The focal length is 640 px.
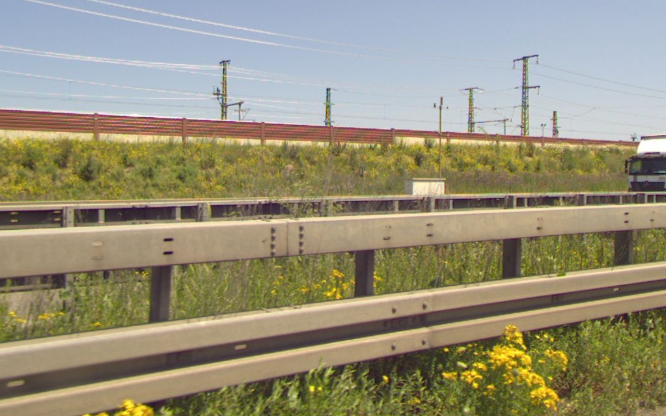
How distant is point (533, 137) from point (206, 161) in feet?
96.0

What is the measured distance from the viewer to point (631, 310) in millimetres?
4994

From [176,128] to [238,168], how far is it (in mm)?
5175

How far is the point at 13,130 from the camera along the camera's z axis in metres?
31.5

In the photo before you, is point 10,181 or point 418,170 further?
point 418,170

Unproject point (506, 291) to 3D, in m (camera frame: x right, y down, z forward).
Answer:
(1.04, 0.48, 4.01)

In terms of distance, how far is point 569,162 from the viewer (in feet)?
156

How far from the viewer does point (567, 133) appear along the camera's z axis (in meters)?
54.2

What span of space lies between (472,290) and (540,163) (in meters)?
44.4

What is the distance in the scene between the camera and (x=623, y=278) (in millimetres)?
4856

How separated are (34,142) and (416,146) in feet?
75.2

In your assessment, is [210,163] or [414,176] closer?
[414,176]

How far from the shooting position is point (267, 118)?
1545 inches

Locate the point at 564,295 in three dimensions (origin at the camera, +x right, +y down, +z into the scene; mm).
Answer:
(1533, 550, 4426)

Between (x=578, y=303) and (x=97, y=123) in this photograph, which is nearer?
(x=578, y=303)

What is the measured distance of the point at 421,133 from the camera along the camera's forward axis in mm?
43614

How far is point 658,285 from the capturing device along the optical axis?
499 centimetres

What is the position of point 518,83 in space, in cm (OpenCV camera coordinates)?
(1962, -1283, 6854)

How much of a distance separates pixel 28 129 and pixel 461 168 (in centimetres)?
2439

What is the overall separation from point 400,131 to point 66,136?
2301 cm

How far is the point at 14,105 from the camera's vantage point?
3149cm

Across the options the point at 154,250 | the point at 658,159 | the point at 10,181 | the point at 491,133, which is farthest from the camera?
the point at 491,133

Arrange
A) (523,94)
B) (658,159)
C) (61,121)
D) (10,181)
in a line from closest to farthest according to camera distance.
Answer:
(10,181) < (61,121) < (658,159) < (523,94)
